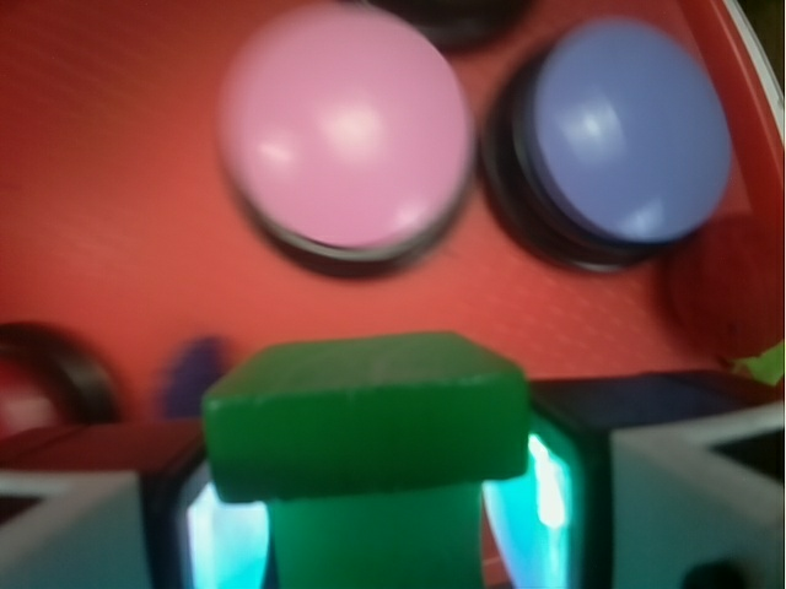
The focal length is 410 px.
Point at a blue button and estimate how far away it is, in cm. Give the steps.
Pixel: (629, 133)
Endpoints: (574, 28), (668, 243)
Size in the image = √((668 − 574)² + (243 − 28)²) = 235 px
Real size ≈ 7.4 cm
Depth = focal length × real size / size in the image = 410 × 7.4 / 235 = 12.9 cm
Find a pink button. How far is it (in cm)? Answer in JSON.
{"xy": [346, 125], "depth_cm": 11.5}
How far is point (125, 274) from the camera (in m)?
0.150
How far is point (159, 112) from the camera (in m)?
0.149
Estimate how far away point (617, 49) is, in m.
0.117
